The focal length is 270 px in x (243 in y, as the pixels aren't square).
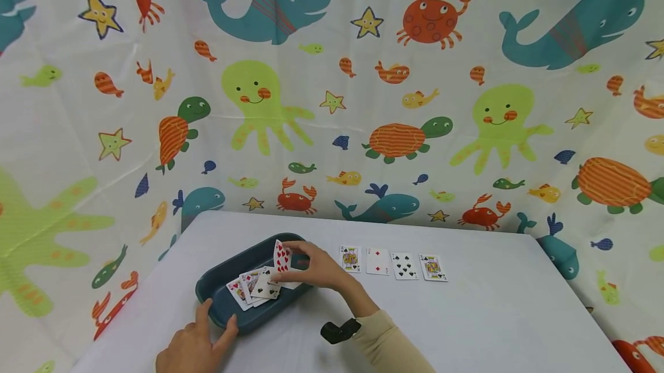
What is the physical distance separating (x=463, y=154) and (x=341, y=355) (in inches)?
23.52

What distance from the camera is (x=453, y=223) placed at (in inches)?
34.23

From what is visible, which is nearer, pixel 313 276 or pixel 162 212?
pixel 313 276

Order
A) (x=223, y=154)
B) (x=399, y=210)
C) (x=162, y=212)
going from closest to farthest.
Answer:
(x=162, y=212) < (x=223, y=154) < (x=399, y=210)

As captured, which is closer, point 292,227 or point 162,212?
point 162,212

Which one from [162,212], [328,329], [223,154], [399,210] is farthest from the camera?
[399,210]

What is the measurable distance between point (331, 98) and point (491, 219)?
0.656m

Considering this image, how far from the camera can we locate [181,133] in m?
0.686

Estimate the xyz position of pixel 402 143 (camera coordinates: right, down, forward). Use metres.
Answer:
(0.191, -0.129, 0.714)

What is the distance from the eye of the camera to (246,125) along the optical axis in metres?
0.731

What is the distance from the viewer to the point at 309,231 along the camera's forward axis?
0.780m

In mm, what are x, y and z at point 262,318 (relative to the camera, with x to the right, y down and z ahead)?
(-139, 297, 558)

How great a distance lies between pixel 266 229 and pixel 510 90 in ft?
2.441

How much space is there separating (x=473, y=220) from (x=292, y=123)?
2.175ft

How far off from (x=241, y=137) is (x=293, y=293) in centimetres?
46.4

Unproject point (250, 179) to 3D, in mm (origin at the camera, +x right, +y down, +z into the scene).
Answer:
(-247, -22, 842)

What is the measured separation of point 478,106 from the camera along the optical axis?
24.56 inches

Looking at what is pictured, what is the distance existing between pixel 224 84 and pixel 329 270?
53.8cm

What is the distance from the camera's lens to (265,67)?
0.645 meters

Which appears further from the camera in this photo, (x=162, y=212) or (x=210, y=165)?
(x=210, y=165)

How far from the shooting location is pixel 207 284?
577 mm

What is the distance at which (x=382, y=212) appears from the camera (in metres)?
0.869

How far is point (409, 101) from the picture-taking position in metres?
0.634
